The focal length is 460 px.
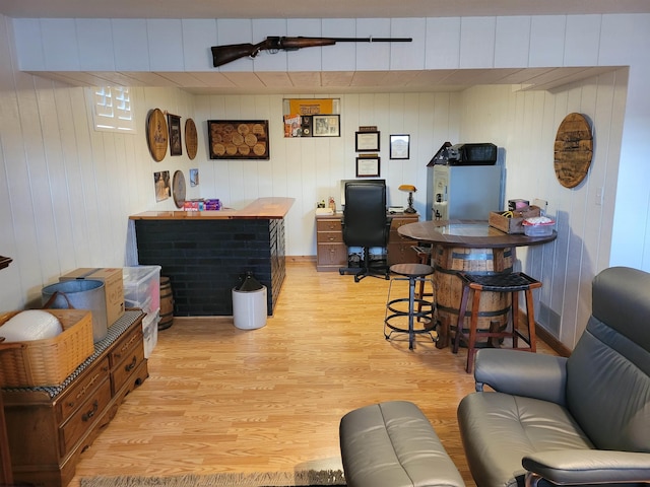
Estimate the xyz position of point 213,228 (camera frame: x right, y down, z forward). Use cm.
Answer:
(-99, -13, 413)

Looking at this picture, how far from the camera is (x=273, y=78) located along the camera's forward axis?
2.93m

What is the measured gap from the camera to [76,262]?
318cm

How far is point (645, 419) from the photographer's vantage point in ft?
5.41

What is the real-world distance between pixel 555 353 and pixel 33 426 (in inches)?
133

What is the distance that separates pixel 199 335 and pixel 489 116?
3689mm

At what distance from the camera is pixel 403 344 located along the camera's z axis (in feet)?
12.0

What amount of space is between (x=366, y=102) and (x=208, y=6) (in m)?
3.98

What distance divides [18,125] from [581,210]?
11.6ft

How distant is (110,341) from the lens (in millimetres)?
2639

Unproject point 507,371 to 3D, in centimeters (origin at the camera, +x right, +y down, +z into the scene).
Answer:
(83, 59, 212)

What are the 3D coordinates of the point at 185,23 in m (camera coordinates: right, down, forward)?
(-0.80, -1.26, 2.65)

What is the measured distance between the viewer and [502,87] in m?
4.51

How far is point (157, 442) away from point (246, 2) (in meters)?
2.34

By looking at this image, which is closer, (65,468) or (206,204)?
(65,468)

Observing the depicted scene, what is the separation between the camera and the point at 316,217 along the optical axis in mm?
5980

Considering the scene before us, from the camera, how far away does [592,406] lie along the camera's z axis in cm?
194

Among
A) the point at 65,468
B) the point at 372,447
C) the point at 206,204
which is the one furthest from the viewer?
the point at 206,204

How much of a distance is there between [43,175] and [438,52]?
2471mm

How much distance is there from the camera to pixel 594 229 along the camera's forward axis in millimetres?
2994

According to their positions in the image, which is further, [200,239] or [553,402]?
[200,239]

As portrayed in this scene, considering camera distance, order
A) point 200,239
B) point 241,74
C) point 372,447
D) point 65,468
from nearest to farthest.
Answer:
1. point 372,447
2. point 65,468
3. point 241,74
4. point 200,239
